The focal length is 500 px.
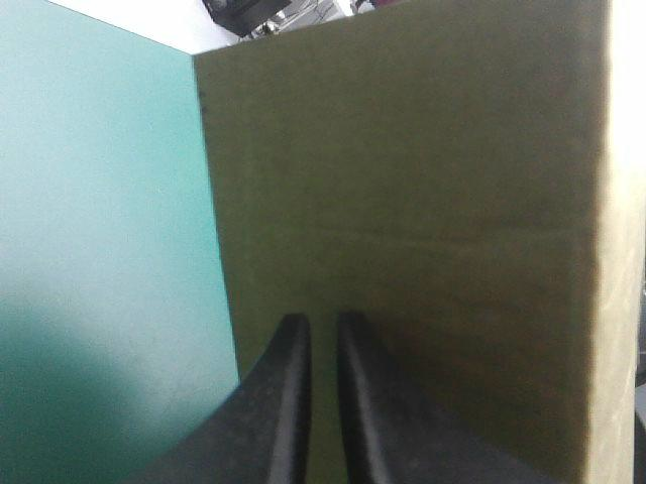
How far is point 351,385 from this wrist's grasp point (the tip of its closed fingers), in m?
0.033

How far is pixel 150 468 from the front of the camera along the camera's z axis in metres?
0.062

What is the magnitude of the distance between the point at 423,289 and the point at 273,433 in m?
0.045

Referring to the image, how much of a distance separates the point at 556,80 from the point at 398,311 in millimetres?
55

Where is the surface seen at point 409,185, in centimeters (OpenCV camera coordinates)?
(1.8, -0.6, 9.9)

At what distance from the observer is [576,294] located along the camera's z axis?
8.4cm

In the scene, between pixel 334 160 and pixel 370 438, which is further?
pixel 334 160

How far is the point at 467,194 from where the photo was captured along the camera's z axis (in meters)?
0.092

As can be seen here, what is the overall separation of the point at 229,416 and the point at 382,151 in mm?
57

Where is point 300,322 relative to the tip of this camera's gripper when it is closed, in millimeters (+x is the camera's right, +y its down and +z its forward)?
(-6, -8, -11)

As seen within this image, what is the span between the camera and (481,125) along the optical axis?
0.286 ft

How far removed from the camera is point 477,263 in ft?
0.306

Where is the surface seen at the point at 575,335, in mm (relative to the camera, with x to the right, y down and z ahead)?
(43, 20, 85)

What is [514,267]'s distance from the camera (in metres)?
0.089

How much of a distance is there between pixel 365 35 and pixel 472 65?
0.023 meters

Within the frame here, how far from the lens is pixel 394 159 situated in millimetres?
100

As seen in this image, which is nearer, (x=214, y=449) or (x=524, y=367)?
(x=214, y=449)

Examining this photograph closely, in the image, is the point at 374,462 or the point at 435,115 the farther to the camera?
the point at 435,115

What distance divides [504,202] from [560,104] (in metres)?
0.018

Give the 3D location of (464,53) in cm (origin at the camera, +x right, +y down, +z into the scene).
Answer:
(2.5, -2.8, 8.6)

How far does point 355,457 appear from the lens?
84 mm

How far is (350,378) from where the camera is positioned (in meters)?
0.089

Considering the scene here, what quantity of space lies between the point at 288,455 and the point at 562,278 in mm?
53
